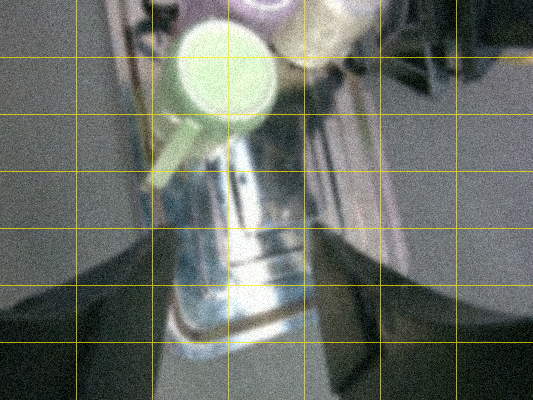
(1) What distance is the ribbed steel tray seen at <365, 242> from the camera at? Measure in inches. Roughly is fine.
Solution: 15
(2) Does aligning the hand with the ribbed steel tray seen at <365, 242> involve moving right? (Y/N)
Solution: Y
